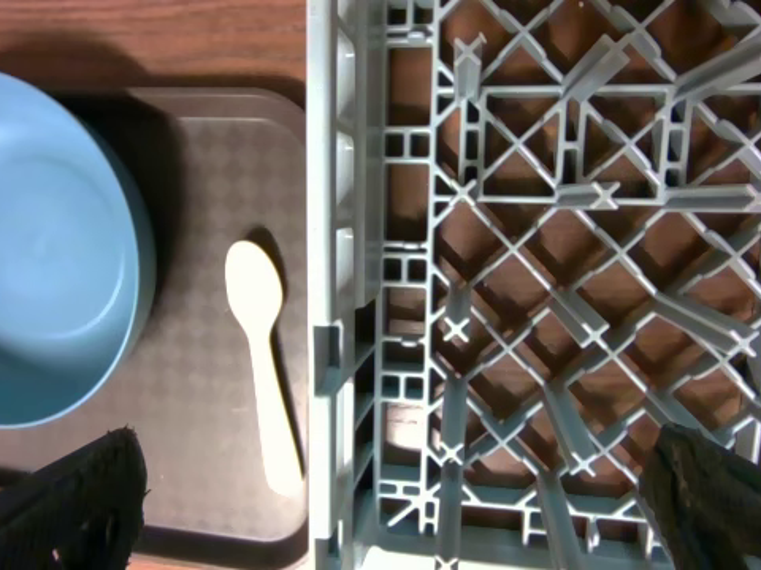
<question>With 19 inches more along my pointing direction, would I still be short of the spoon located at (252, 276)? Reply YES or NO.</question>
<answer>NO.</answer>
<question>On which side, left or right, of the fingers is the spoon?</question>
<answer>left</answer>
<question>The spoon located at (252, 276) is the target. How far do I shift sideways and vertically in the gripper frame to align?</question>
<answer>Left: 3.1 inches, then down: 2.0 inches.</answer>
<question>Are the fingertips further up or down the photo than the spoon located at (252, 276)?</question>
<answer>Down.</answer>
